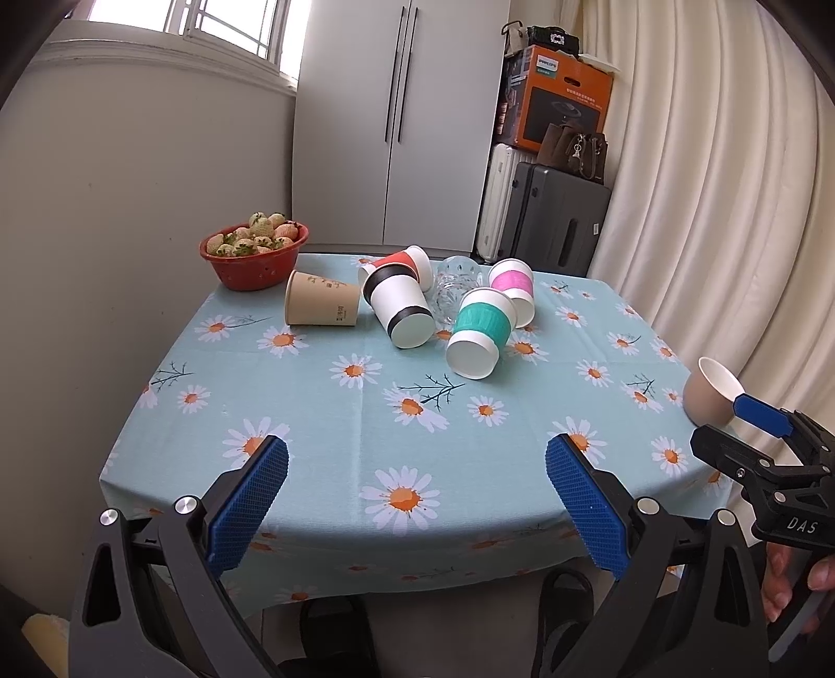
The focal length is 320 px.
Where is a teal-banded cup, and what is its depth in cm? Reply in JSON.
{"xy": [485, 321], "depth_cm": 33.7}
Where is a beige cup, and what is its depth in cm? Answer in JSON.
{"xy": [314, 300], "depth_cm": 35.8}
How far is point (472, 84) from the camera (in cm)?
117.3
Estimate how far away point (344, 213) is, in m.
1.560
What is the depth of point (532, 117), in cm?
107.9
